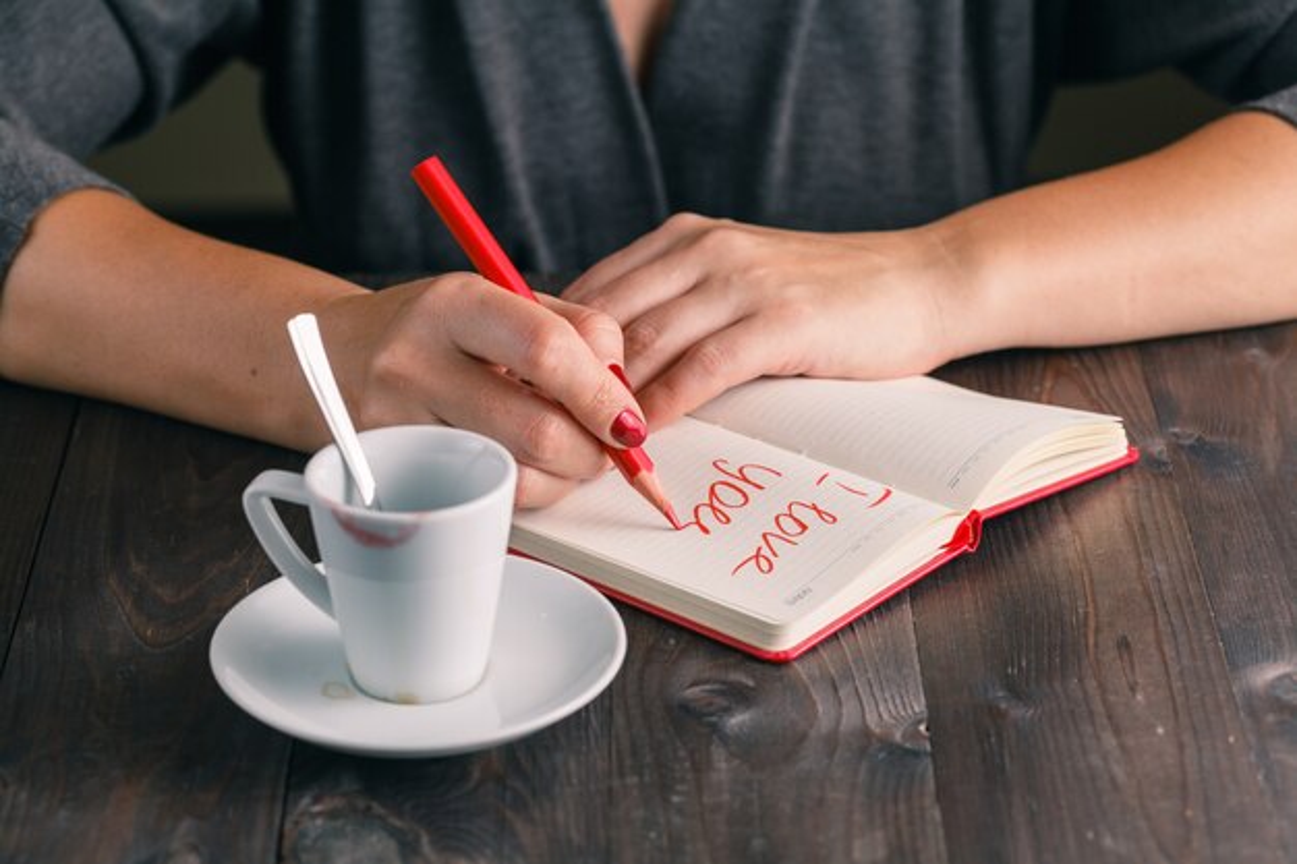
### Decide: the white saucer at (498, 711) or the open notebook at (817, 502), larger in actual size. Reply in plain English.
The bigger of the two, the white saucer at (498, 711) or the open notebook at (817, 502), is the open notebook.

### How wide should I open the fingers to get around the white cup at (402, 556)? Reply in plain English.
A grasp on the white cup at (402, 556) requires a jaw opening of about 6.1 centimeters.

### So which is further, the open notebook at (817, 502) or the white cup at (402, 556)? Reply in plain English.
Comparing how far the open notebook at (817, 502) and the white cup at (402, 556) are from the camera, the farther is the open notebook.

### In three-dimensional space, how far apart are the open notebook at (817, 502) and the white saucer at (498, 711)? Reply in plain English.
The open notebook at (817, 502) and the white saucer at (498, 711) are 15.2 centimeters apart.

